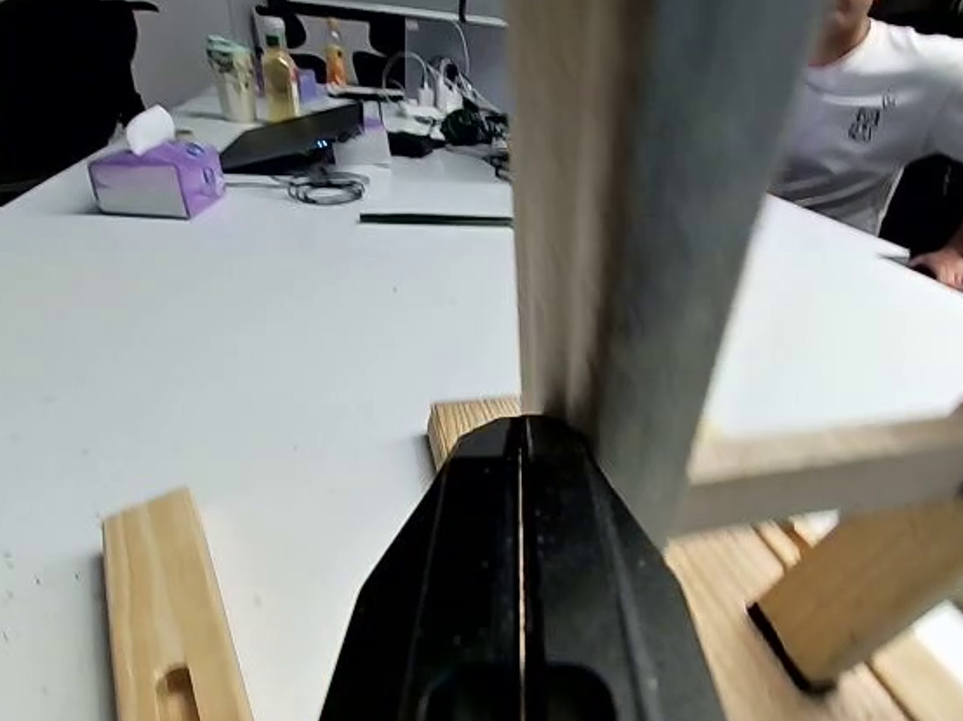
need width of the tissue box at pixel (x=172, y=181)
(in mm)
Roughly 78 mm
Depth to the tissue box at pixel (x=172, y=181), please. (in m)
Roughly 0.566 m
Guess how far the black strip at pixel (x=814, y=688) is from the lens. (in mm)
Roughly 190 mm
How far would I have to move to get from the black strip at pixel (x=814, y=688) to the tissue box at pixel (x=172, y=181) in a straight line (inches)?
Roughly 27.1 in
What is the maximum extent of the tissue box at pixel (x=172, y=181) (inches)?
Roughly 5.6 in
